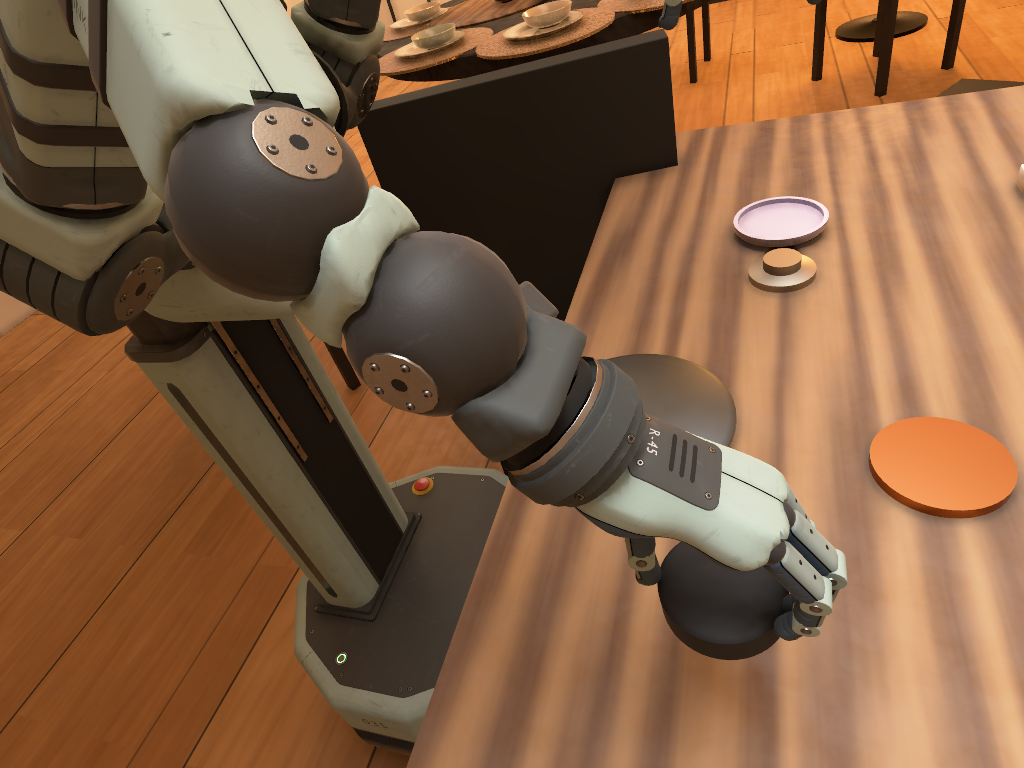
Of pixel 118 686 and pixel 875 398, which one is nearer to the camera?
pixel 875 398

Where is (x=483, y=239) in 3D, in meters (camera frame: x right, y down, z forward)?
(-0.048, -0.242, 1.056)

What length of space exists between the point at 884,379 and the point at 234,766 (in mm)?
1330

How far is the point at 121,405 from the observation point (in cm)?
236.5

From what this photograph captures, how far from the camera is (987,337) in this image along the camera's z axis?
549mm

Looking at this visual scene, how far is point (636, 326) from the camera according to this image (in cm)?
68.1

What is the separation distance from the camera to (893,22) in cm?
261.3

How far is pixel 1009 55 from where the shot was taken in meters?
2.797

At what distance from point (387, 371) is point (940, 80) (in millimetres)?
3468

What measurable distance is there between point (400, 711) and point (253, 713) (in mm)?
511

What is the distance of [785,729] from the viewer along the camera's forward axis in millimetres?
363

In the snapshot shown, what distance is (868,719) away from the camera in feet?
1.170

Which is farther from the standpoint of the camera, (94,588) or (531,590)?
(94,588)

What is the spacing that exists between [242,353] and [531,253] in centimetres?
49.0

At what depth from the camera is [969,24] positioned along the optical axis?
3.183m

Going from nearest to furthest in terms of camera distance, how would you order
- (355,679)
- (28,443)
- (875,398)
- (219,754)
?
(875,398) < (355,679) < (219,754) < (28,443)

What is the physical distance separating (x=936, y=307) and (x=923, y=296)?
20mm

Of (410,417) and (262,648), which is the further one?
(410,417)

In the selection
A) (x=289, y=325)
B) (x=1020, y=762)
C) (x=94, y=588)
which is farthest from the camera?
(x=94, y=588)

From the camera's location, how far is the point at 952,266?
24.83 inches

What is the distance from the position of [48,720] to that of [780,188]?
1.809 metres

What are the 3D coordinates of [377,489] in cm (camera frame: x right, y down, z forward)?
(-24.1, 18.9, 112.8)

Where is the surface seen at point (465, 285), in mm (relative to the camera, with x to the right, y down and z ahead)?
(-16, -33, 214)
